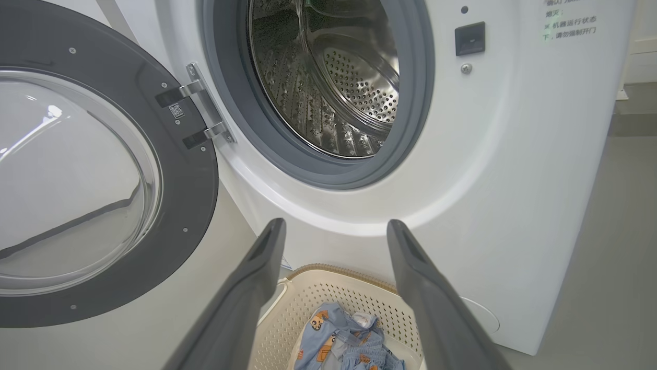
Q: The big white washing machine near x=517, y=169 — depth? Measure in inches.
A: Approximately 9.1 inches
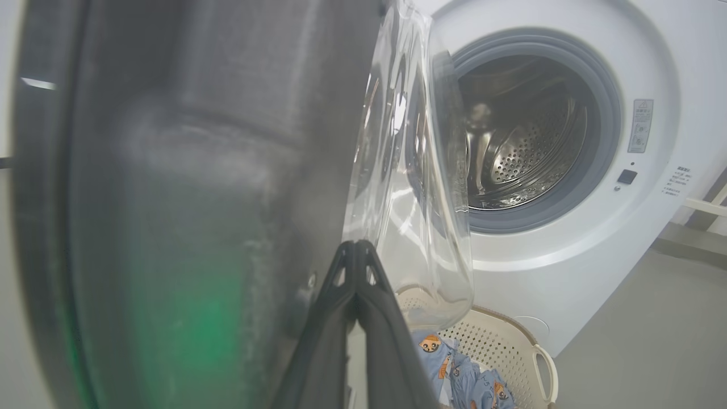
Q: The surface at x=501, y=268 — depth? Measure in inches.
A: Approximately 22.2 inches
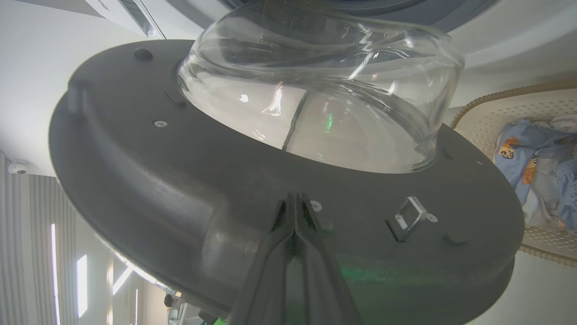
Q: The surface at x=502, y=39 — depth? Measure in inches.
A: Approximately 10.2 inches
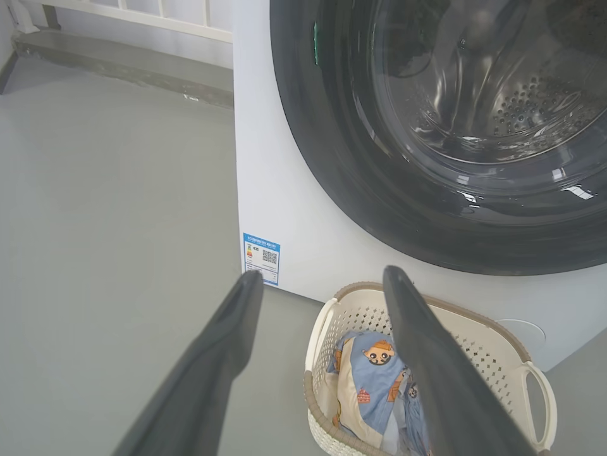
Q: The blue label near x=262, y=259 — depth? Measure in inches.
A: Approximately 22.0 inches
